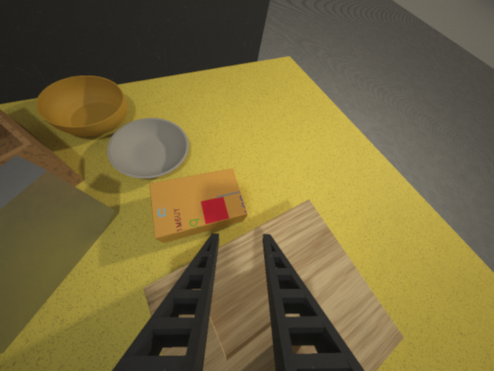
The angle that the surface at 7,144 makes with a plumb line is 90 deg.
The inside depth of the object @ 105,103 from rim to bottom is 3.0 centimeters.
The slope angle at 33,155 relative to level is 90 deg.
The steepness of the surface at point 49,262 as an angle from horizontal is 90 deg.
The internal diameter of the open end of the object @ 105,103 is 8.9 centimeters.
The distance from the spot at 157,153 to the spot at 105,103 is 11.8 centimeters.
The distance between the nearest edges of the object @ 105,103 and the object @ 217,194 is 10.2 centimeters.
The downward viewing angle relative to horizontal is 63 deg.
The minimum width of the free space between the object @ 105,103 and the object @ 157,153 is 0.6 centimeters.
